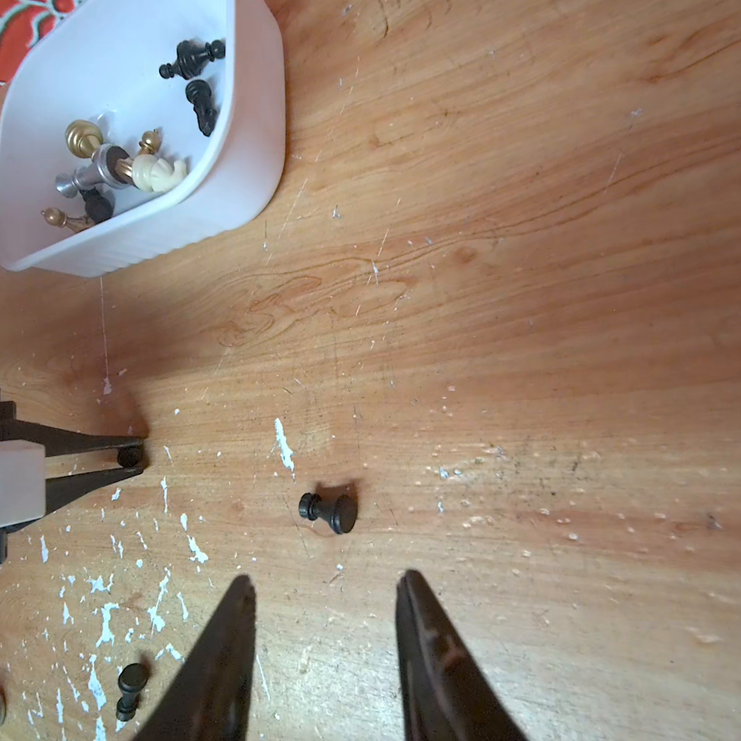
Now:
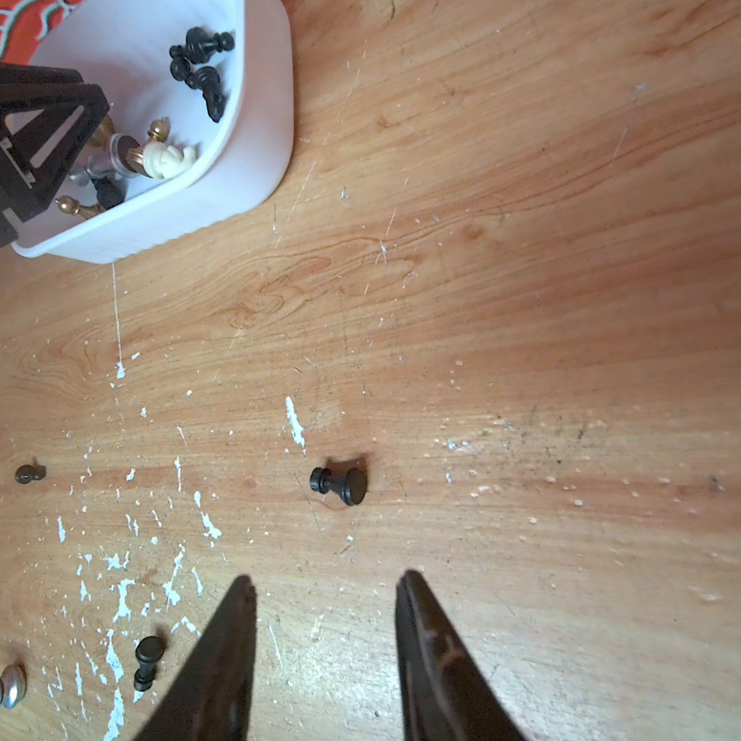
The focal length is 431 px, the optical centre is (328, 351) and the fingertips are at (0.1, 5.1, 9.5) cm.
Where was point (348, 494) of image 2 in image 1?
[337, 521]
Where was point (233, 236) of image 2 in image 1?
[223, 253]
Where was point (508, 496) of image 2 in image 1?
[501, 528]
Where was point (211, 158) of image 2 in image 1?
[201, 174]
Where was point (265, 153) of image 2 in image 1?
[255, 169]
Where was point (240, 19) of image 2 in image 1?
[231, 35]
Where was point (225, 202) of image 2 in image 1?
[215, 219]
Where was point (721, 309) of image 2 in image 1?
[718, 341]
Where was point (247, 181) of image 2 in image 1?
[238, 198]
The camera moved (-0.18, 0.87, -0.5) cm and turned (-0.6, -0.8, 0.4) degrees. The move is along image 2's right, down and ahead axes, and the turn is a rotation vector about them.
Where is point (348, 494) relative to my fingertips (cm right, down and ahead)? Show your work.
Match in image 1: (337, 521)
Lens distortion: small
Corrected for the turn = (337, 521) rotated by (0.6, 0.8, -0.4) degrees = (344, 516)
Shift in y = 516 - 494 = 22 px
Pixels from centre = 516 - 351 = 165 px
Depth = (focal length * move down - pixels from centre * move ahead) / shift = (431 * 0.87 - 165 * (-0.5)) / 22 = (374.97 - (-82.5)) / 22 = 457.47 / 22 = 20.8 cm
Right of the camera ≈ 1.0 cm
Down from the camera ≈ 6.4 cm
Offset = (right, down, depth) - fingertips = (1.0, 6.4, 20.8) - (0.1, 5.1, 9.5) = (0.9, 1.3, 11.3) cm
Is that point where the fingertips would close? no
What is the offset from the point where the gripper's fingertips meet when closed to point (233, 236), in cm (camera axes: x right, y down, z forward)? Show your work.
Match in image 1: (223, 253)
Lens distortion: small, but non-square pixels can throw off triangulation
Estimated depth ≈ 29.6 cm
Right of the camera ≈ -6.5 cm
Down from the camera ≈ -7.3 cm
Offset = (right, down, depth) - fingertips = (-6.5, -7.3, 29.6) - (0.1, 5.1, 9.5) = (-6.6, -12.4, 20.1) cm
Is that point where the fingertips would close? no
